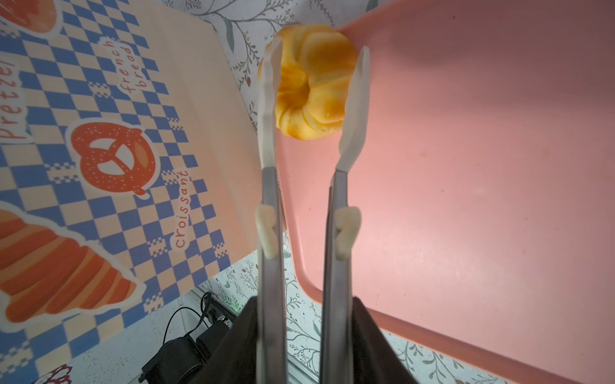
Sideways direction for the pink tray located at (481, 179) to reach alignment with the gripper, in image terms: left.
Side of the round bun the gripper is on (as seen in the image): left
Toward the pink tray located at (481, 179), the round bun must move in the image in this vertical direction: down.
